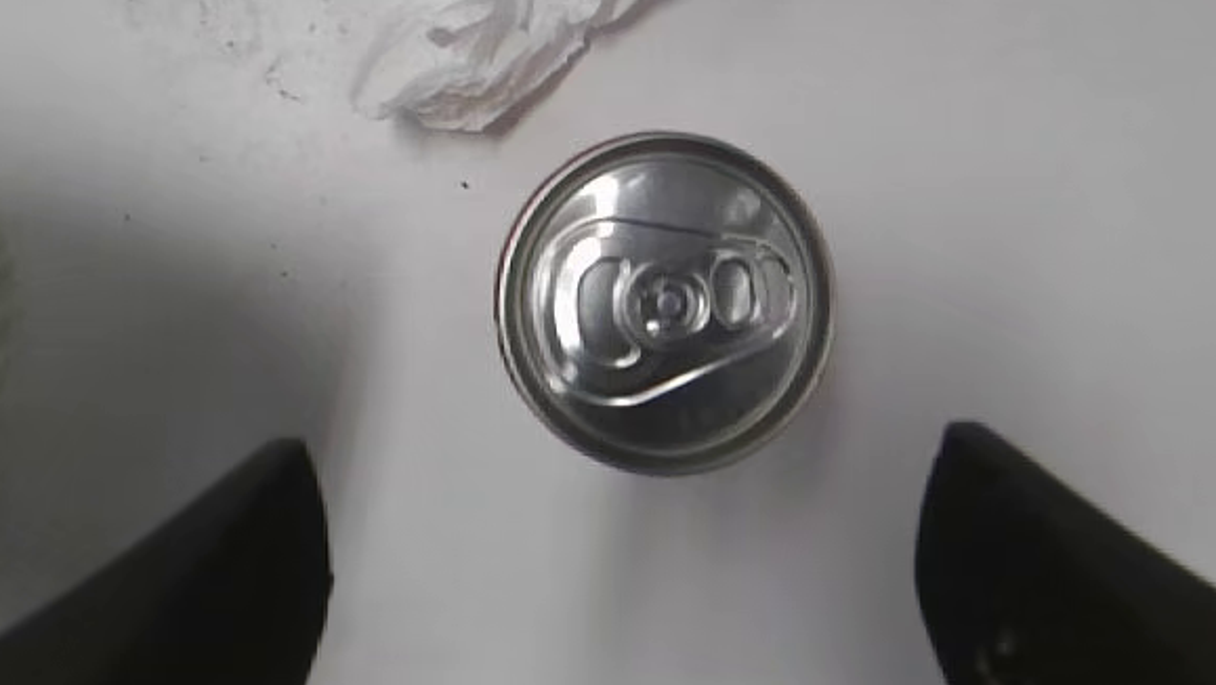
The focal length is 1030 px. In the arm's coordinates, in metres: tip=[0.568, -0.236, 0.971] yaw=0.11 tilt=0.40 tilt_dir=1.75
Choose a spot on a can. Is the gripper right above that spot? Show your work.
Can: at (666, 272)
Spot straight below the gripper: (633, 457)
Gap right in the image ≈ 0.005 m
Gap up in the image ≈ 0.030 m
Image right, in the arm's axes = (cos(yaw), sin(yaw)) = (cos(0.11), sin(0.11)) = (0.994, 0.110)
Image up, in the arm's axes = (-sin(yaw), cos(yaw)) = (-0.110, 0.994)
Move = gap right · image right + gap up · image up = 0.005 · (0.994, 0.110) + 0.030 · (-0.110, 0.994) = (0.002, 0.030) m
New position = tip + move = (0.568, -0.236) + (0.002, 0.030) = (0.570, -0.206) m
Length of the move = √(0.002² + 0.030²) = 0.030 m
Lined up (within 0.02 m)? 0.030 ≥ 0.02, so no
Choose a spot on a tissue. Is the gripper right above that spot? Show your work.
Tissue: at (471, 40)
Spot straight below the gripper: (633, 457)
Gap right in the image ≈ -0.041 m
Gap up in the image ≈ 0.090 m
Image right, in the arm's axes = (cos(yaw), sin(yaw)) = (cos(0.11), sin(0.11)) = (0.994, 0.110)
Image up, in the arm's axes = (-sin(yaw), cos(yaw)) = (-0.110, 0.994)
Move = gap right · image right + gap up · image up = -0.041 · (0.994, 0.110) + 0.090 · (-0.110, 0.994) = (-0.051, 0.085) m
New position = tip + move = (0.568, -0.236) + (-0.051, 0.085) = (0.517, -0.151) m
Length of the move = √((-0.051)² + 0.085²) = 0.099 m
Lined up (within 0.02 m)? 0.099 ≥ 0.02, so no
